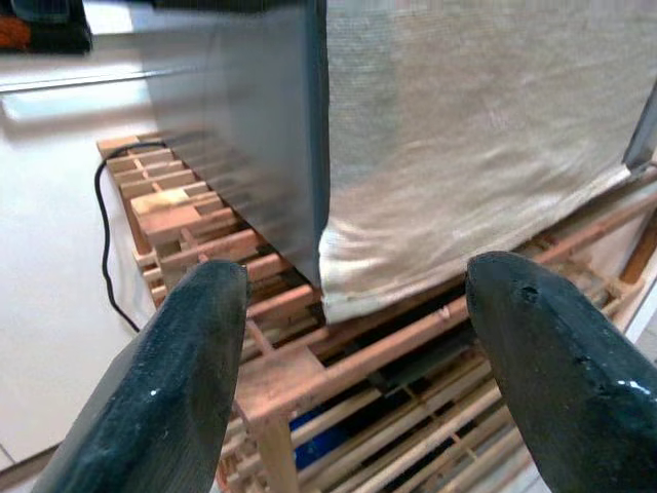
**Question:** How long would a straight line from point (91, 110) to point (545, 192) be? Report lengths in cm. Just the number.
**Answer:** 55.5

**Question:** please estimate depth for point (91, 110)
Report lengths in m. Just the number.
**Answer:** 0.546

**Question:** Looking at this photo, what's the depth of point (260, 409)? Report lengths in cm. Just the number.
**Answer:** 22.5

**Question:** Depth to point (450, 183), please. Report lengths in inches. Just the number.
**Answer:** 9.8

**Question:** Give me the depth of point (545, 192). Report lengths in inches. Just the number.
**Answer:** 12.5

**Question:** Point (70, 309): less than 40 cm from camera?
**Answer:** no

